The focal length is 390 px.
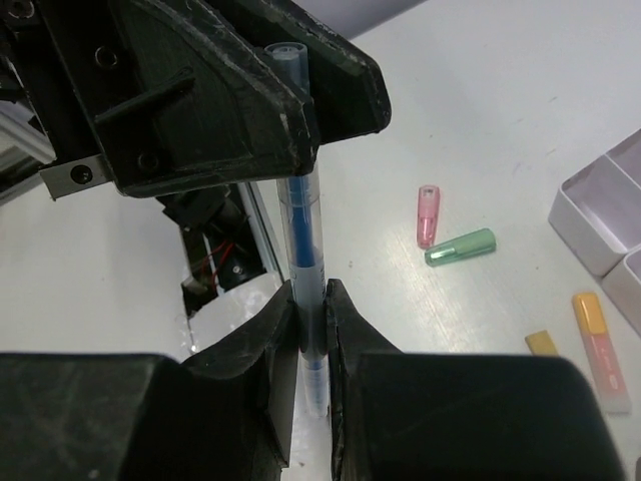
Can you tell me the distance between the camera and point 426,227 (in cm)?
49.7

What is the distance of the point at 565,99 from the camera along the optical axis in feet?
1.728

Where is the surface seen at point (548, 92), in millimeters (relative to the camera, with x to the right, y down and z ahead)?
(303, -200, 538)

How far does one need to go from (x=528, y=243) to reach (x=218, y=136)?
0.446 metres

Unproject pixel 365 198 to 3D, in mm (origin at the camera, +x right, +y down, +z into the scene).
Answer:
(50, -54, 551)

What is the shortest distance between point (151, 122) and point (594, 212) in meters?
0.481

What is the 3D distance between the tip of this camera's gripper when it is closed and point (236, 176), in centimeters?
5.7

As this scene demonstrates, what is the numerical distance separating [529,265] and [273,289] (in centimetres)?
31.6

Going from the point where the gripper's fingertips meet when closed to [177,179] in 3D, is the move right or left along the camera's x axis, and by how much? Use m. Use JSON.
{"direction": "left", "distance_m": 0.044}

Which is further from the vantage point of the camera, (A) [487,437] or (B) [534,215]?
(B) [534,215]

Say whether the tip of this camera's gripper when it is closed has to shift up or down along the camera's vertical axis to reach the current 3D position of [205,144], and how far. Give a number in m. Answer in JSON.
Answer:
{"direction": "up", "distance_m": 0.046}

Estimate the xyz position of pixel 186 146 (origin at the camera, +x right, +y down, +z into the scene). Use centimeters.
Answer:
(-4.4, -2.8, 12.2)

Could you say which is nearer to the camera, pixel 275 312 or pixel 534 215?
pixel 275 312

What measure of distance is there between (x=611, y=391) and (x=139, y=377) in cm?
46.8

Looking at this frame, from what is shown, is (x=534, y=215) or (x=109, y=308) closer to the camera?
(x=534, y=215)

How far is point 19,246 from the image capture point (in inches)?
27.91

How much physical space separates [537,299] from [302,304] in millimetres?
399

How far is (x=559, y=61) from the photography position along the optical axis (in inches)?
21.78

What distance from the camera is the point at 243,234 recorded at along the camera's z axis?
574 mm

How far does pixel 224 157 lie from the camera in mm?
110

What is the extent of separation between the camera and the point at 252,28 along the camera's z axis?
112mm

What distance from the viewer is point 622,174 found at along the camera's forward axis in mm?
378

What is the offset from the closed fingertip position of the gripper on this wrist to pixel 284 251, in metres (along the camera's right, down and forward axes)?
(-0.056, 0.000, 0.405)

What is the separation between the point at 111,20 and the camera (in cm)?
11.7

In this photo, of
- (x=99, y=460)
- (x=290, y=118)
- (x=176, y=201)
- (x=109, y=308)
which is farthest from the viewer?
(x=109, y=308)

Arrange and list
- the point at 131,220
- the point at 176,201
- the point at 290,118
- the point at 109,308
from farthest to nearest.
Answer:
the point at 131,220 > the point at 109,308 > the point at 176,201 > the point at 290,118

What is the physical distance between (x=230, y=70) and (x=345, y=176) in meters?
0.486
